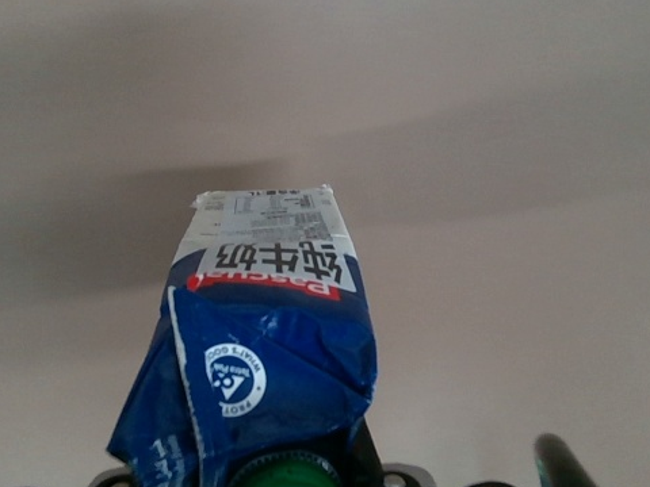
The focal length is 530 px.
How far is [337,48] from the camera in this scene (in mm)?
357

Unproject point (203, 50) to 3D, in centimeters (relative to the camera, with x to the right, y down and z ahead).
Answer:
(-8.1, -12.9, 34.6)

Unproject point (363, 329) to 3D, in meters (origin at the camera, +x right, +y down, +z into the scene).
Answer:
(0.009, 0.021, 0.126)

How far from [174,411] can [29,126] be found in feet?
1.037

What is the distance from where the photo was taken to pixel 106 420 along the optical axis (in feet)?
1.574

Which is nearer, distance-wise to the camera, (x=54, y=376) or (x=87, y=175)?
(x=87, y=175)

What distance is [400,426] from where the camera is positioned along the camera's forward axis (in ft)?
1.744

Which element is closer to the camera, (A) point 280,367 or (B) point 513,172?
(A) point 280,367

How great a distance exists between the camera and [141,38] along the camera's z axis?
0.337 m

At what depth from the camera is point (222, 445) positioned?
0.367 ft

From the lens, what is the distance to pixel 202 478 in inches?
4.35

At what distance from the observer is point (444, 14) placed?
35.6 cm

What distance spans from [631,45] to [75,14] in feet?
1.259

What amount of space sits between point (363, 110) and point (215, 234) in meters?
0.236

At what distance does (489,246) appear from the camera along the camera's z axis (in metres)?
0.446

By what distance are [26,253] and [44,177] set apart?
6.7cm

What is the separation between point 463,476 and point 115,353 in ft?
1.296

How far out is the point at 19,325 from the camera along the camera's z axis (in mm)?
422

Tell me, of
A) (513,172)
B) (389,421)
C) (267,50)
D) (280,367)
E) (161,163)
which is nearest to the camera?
(280,367)

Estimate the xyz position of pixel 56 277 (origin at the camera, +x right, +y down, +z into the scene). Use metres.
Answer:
(-0.214, 0.027, 0.407)

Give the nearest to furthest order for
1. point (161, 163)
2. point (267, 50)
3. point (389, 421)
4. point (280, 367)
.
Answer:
point (280, 367) < point (267, 50) < point (161, 163) < point (389, 421)

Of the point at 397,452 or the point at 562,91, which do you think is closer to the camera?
the point at 562,91

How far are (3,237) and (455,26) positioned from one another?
14.33 inches
